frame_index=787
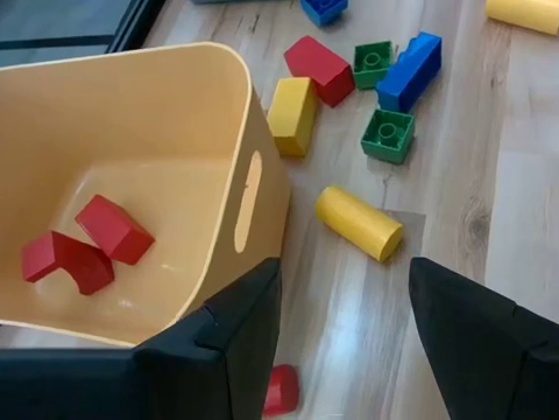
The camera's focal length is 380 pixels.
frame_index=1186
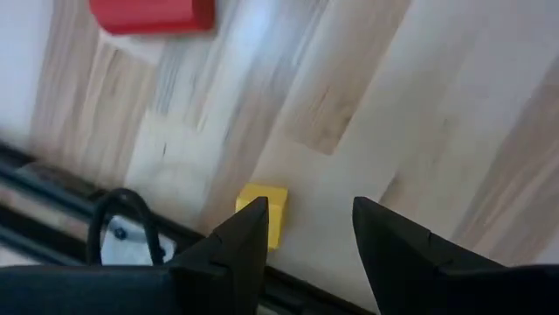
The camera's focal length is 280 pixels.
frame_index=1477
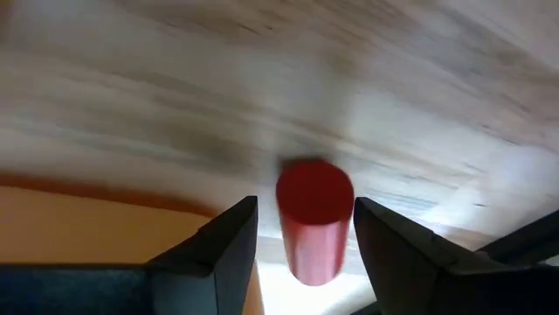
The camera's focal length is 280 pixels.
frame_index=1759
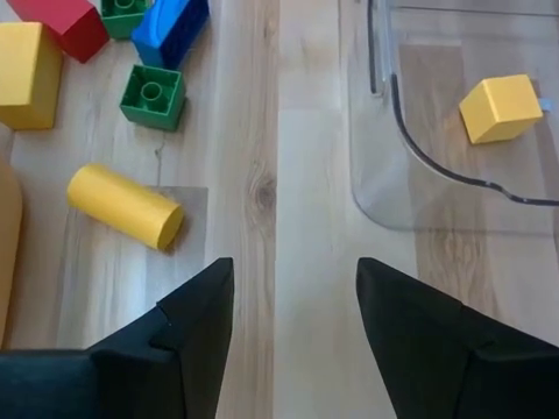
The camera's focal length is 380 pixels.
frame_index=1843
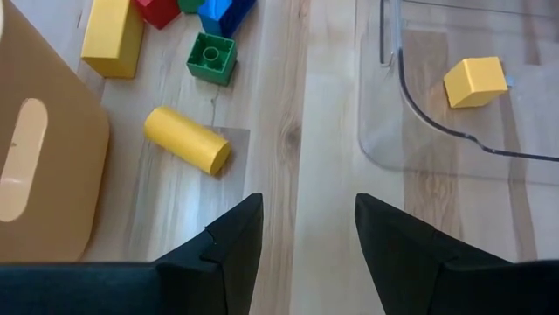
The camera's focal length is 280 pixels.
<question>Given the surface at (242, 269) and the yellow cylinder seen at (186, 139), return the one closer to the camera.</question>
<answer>The surface at (242, 269).</answer>
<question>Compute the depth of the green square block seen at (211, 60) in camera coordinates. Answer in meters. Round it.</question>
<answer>0.23 m.</answer>
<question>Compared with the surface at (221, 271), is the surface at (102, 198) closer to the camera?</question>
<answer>No.</answer>
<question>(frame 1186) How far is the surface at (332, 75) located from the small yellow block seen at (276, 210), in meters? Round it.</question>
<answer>0.09 m.</answer>
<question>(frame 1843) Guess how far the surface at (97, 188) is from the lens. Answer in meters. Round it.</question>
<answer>0.21 m.</answer>
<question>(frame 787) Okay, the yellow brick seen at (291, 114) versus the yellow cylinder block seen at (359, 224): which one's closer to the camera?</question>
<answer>The yellow cylinder block.</answer>
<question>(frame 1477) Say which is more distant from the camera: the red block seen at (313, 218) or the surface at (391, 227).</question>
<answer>The red block seen at (313, 218).</answer>
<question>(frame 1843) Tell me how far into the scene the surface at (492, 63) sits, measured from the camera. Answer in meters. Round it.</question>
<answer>0.23 m.</answer>
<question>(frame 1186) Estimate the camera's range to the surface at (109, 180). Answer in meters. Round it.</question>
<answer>0.23 m.</answer>
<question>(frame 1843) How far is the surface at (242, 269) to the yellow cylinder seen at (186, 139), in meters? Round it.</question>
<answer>0.15 m.</answer>
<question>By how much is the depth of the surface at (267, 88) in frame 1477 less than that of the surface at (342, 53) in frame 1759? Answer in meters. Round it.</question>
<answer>0.19 m.</answer>
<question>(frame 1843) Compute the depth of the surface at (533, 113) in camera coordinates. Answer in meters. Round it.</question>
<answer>0.26 m.</answer>
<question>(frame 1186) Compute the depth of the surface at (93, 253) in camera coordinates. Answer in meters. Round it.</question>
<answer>0.21 m.</answer>
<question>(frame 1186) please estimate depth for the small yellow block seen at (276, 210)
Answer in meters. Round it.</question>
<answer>0.18 m.</answer>
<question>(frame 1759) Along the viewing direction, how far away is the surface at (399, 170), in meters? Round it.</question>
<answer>0.26 m.</answer>
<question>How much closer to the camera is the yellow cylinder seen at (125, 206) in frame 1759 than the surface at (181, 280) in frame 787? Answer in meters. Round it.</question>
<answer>0.11 m.</answer>
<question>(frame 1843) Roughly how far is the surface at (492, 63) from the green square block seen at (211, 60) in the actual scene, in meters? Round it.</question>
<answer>0.23 m.</answer>
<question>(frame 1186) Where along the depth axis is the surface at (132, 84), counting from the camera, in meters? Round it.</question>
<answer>0.20 m.</answer>
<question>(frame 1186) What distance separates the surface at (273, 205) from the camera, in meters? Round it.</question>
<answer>0.18 m.</answer>
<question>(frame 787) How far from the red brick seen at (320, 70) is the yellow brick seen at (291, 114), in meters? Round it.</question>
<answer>0.05 m.</answer>
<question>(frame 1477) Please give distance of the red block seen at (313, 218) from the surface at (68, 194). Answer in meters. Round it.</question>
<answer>0.10 m.</answer>
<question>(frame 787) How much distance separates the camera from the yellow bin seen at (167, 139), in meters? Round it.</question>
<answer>0.34 m.</answer>
